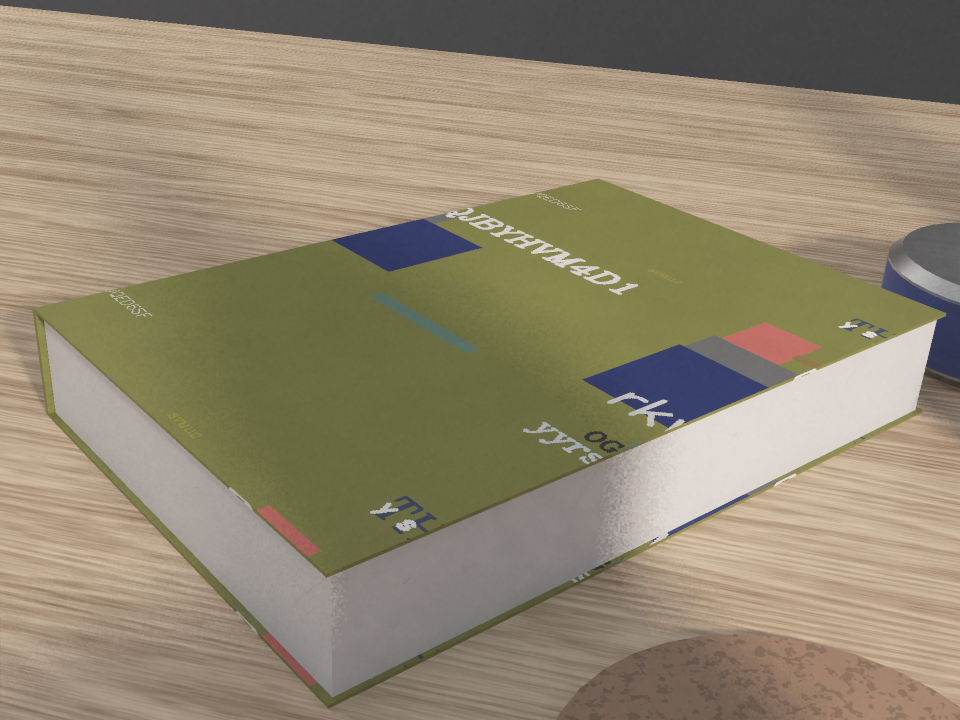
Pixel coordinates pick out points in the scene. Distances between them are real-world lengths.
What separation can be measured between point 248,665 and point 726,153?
17.83 inches

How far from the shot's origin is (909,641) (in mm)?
284

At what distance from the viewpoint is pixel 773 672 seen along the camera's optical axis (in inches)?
10.47

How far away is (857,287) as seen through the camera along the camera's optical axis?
0.387 m

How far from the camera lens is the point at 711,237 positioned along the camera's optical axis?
42.2cm

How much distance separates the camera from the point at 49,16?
872mm

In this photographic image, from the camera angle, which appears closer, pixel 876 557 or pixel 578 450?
pixel 578 450

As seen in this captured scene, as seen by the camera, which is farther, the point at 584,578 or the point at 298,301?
the point at 298,301

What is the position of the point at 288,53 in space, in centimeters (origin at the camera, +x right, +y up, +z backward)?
(-12.8, 20.5, -80.2)

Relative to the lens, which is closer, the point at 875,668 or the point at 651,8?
the point at 875,668

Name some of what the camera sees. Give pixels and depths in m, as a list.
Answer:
- book (467, 410): 0.302 m

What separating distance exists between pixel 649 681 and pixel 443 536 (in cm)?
5.5

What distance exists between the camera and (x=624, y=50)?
8.742 feet

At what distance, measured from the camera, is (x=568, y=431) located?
0.295 m

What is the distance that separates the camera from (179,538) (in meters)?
0.305

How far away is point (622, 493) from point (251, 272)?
5.70 inches

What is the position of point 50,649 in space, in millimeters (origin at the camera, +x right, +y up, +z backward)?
(-96, -65, -268)

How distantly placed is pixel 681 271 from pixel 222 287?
147mm
